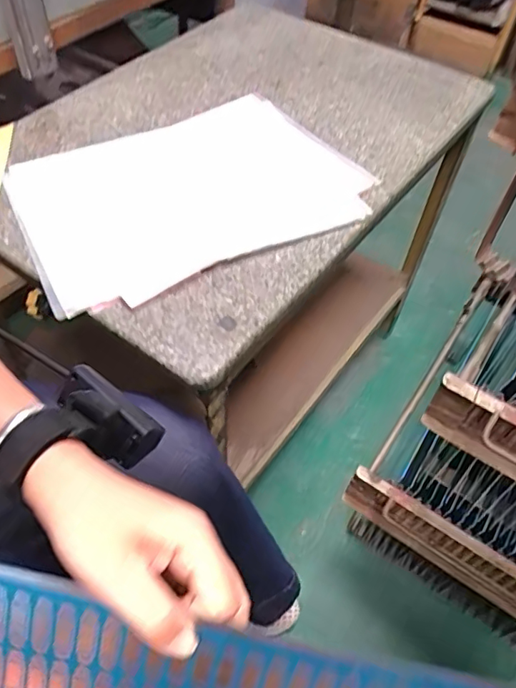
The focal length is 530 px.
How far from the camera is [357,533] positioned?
2.815ft

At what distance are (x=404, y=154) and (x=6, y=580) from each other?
587 millimetres

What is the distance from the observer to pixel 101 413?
1.036 ft

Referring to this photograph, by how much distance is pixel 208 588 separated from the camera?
24.9 cm

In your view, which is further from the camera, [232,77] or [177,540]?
[232,77]

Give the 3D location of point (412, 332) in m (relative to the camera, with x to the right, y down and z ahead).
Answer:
(0.325, -0.022, 1.133)

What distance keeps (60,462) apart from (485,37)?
6.292 feet

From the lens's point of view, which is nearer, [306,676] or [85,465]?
[306,676]

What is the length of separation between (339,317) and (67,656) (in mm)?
834

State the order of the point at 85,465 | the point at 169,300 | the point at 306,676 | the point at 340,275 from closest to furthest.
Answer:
the point at 306,676 < the point at 85,465 < the point at 169,300 < the point at 340,275

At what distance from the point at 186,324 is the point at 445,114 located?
0.458 meters

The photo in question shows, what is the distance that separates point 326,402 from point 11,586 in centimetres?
80.7

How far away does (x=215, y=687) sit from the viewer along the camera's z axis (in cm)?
25.3

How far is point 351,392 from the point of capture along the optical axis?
1053 mm

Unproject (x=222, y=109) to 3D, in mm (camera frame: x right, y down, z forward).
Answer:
(-42, -271, 627)

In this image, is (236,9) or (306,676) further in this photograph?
(236,9)

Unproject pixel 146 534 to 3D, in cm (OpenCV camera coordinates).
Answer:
(-5.5, 9.3, 25.0)

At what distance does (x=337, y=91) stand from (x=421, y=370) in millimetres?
597

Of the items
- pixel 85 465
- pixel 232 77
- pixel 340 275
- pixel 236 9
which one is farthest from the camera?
pixel 340 275

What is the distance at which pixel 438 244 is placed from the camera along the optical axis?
1.247m

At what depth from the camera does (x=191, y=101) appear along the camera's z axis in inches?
26.28

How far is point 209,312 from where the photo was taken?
0.461m

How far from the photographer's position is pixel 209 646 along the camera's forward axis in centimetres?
24.7
